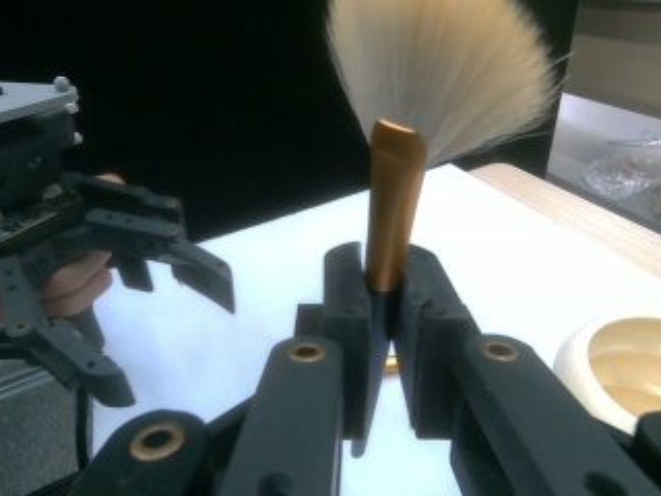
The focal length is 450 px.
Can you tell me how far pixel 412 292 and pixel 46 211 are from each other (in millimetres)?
204

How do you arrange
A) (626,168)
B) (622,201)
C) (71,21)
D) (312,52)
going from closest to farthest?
1. (71,21)
2. (312,52)
3. (622,201)
4. (626,168)

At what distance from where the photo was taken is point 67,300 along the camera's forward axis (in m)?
0.25

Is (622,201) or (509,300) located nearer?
(509,300)

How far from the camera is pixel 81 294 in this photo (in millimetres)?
256

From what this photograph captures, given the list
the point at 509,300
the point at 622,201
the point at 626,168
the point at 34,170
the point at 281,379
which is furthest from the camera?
the point at 626,168

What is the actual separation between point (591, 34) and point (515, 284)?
1634 mm

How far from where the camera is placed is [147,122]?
2.756ft

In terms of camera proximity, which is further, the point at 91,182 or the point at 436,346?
the point at 91,182

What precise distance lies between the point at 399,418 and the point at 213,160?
0.73 m

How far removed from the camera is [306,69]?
92.6 centimetres

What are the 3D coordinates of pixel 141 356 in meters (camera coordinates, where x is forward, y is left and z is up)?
(0.402, 0.169, -0.097)

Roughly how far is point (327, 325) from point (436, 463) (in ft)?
0.86

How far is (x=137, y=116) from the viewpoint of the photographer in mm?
827

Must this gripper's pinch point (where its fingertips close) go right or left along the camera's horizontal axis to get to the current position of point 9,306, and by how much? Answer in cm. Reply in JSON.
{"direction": "left", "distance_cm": 13.7}

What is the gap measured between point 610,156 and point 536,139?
0.89 m

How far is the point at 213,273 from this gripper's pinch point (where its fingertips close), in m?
0.11

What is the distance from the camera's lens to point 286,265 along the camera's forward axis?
49.4 cm

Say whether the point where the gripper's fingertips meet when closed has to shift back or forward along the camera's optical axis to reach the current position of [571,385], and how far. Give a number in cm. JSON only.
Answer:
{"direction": "forward", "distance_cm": 11.2}

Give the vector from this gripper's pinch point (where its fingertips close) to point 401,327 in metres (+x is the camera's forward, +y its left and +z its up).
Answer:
(-0.023, -0.004, -0.009)

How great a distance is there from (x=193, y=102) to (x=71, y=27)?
0.22 meters

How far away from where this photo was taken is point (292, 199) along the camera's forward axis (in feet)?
3.44

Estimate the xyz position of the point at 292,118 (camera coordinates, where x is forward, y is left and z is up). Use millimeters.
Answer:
(961, 81, 276)

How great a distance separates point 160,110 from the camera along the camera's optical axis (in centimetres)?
84.1

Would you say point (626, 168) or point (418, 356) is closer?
point (418, 356)

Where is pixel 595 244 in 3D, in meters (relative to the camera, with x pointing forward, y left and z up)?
(0.465, -0.278, 0.003)

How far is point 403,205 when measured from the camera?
83 millimetres
